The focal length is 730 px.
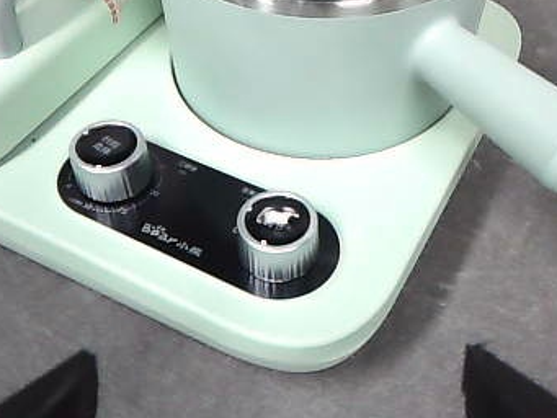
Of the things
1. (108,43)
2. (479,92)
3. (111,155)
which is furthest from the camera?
(108,43)

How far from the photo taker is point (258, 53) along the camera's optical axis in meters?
0.298

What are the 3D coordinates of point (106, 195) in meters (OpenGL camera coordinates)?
(-0.074, 0.006, -0.317)

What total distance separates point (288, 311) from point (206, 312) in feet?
0.105

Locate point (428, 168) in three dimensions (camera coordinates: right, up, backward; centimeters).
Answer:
(6.9, 1.8, -33.6)

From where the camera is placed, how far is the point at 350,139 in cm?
33.0

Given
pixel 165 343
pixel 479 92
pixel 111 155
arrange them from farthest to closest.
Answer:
pixel 165 343
pixel 111 155
pixel 479 92

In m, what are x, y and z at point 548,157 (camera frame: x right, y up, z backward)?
(0.095, 0.018, -0.261)

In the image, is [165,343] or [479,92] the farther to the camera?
[165,343]

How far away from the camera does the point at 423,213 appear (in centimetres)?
32.0

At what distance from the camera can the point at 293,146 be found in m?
0.334

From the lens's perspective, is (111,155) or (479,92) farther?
(111,155)

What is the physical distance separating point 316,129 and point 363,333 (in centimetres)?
9.2

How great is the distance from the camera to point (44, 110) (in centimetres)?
34.8

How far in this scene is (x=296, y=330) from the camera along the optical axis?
0.284 meters

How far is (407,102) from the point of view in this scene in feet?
1.061

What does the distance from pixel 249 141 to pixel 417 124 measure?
7.9 cm

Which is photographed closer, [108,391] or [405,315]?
[108,391]

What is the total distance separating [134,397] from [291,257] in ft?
0.328

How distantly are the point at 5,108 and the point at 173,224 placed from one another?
93 millimetres

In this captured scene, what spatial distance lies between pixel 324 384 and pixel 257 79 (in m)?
0.137

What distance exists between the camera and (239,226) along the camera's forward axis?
0.291 metres

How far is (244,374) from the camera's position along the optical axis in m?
0.330
